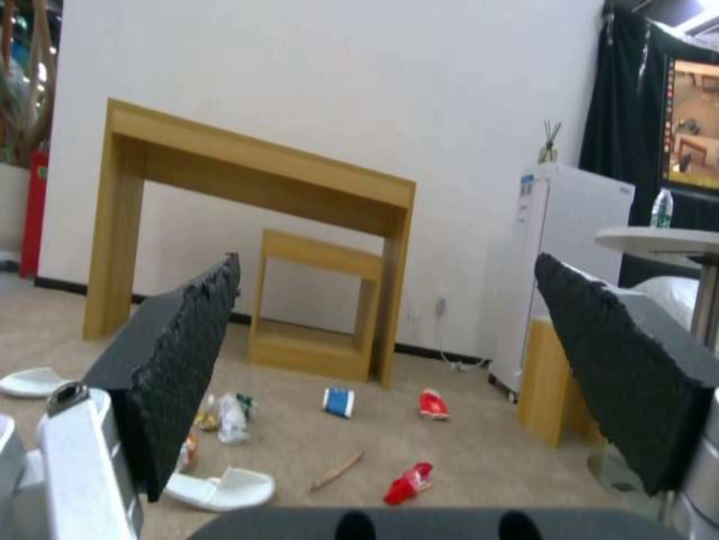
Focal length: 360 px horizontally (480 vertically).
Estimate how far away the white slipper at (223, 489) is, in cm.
79.7
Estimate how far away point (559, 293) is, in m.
0.113
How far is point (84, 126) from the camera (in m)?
1.979
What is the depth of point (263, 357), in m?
1.648
